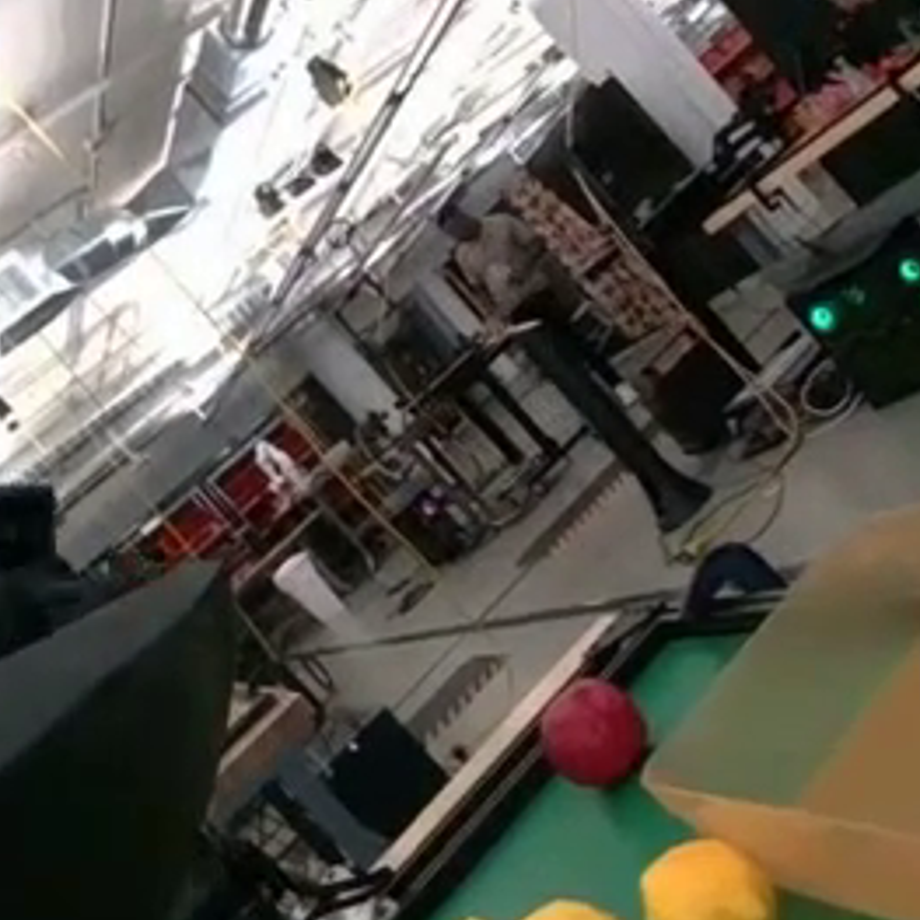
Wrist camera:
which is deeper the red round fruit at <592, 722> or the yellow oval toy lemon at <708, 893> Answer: the red round fruit
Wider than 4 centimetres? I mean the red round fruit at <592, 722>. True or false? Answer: true
